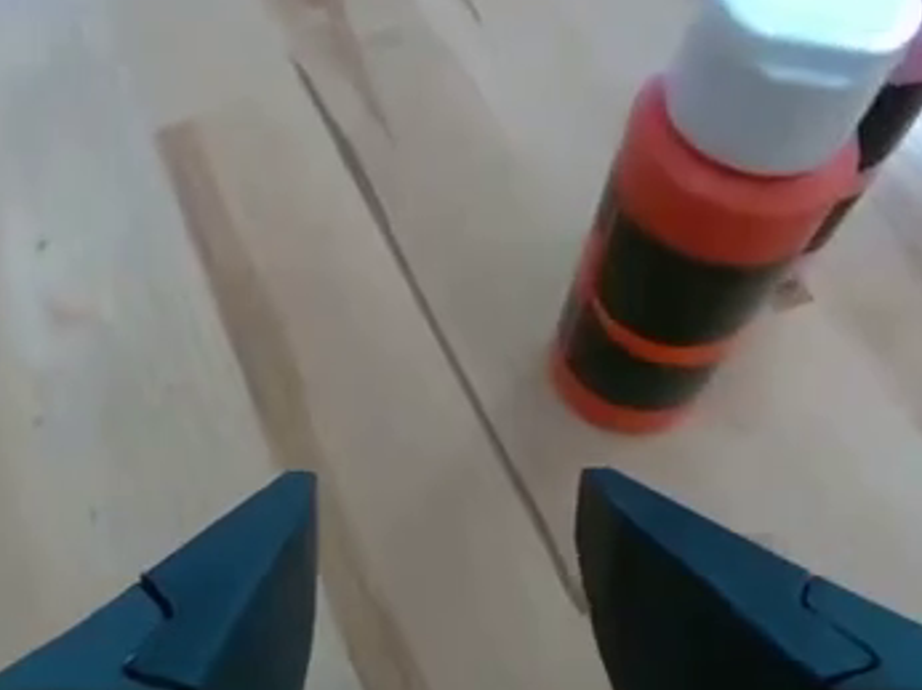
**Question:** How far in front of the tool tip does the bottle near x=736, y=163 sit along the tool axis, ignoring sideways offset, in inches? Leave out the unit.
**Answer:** 1.1

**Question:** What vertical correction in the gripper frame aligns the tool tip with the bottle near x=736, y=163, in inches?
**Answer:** 1.6 up

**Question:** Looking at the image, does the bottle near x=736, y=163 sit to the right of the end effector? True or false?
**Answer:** true

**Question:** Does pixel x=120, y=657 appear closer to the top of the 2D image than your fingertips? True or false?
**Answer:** false

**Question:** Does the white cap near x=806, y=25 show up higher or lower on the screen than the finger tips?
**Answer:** higher

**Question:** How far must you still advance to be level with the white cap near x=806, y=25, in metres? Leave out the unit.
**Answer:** 0.017

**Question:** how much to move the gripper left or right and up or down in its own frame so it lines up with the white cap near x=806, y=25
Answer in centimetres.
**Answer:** 4.1 right, 5.8 up

